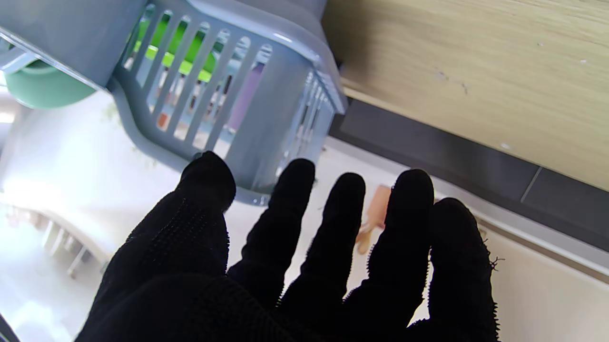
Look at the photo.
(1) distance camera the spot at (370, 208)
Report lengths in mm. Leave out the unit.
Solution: 583
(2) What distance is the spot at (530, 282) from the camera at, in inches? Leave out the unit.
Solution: 18.3
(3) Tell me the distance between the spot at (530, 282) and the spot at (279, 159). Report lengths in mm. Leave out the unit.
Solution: 539
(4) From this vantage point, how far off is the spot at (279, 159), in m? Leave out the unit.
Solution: 0.236
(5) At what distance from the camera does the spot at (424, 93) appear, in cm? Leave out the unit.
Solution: 36.3
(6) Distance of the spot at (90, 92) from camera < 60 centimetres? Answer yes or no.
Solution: Yes.
